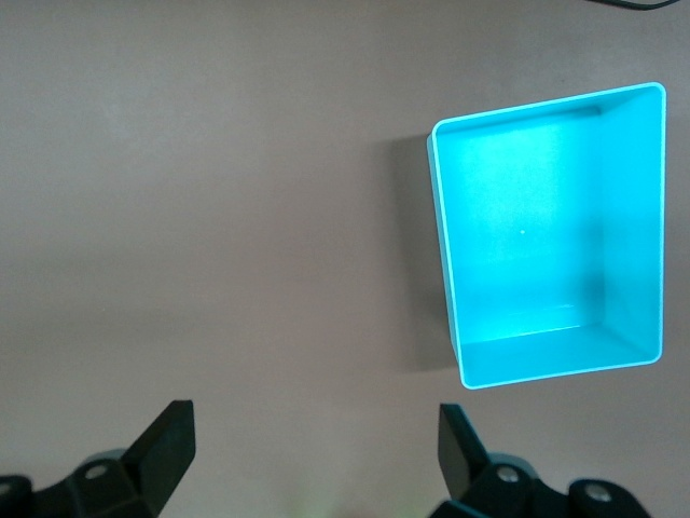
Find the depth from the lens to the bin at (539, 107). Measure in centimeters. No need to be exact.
44
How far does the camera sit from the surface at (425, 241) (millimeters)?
565
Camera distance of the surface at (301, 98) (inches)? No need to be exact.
21
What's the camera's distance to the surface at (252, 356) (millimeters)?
608
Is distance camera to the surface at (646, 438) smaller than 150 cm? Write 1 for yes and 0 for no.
1
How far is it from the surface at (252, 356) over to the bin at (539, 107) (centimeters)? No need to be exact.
49
